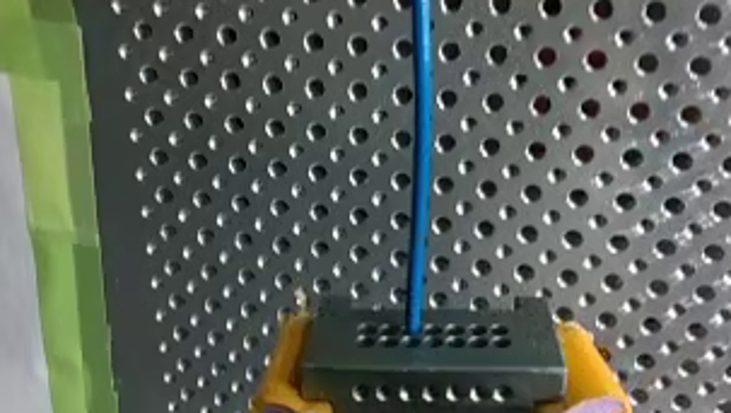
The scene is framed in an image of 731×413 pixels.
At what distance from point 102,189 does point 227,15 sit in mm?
116

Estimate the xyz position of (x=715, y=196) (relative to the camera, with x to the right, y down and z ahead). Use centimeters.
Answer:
(14.9, -0.4, 30.0)

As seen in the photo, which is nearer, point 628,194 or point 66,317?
point 628,194

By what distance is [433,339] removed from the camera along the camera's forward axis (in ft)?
0.378

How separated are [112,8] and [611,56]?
0.723 feet

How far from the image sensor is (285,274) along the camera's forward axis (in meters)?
0.370

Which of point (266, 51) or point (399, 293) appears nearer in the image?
point (266, 51)

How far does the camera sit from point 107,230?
0.388m

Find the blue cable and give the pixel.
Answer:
[420,121]

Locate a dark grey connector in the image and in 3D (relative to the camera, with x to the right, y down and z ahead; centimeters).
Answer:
(433, 353), at (1.0, 2.3, 11.1)

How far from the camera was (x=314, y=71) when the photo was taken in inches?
12.88

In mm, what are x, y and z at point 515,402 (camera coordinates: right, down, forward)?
(23, 30, 110)

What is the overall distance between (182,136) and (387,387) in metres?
0.271

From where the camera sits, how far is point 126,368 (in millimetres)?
421

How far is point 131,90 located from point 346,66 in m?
0.108

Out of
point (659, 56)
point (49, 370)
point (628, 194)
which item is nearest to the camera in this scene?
point (659, 56)

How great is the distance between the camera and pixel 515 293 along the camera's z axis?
341 mm

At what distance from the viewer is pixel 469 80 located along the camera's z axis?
0.313 meters

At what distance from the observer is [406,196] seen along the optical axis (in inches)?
13.27
